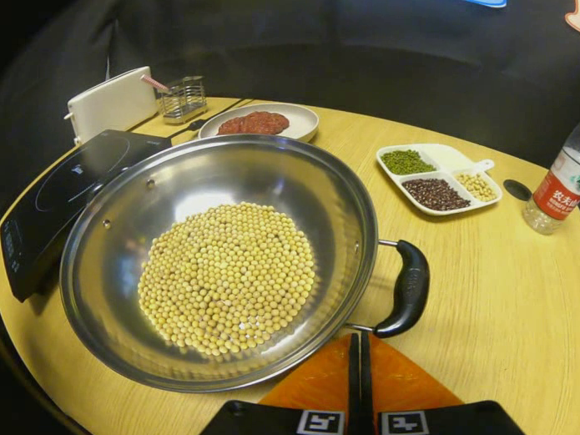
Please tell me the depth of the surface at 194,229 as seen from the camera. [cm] 27 cm or so.
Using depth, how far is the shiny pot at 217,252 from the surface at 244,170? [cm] It comes to 10 cm.
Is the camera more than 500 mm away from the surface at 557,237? No.
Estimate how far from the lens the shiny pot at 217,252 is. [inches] Close to 10 in.
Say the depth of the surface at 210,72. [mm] About 650 mm from the camera.
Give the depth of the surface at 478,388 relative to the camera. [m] 0.13 m.
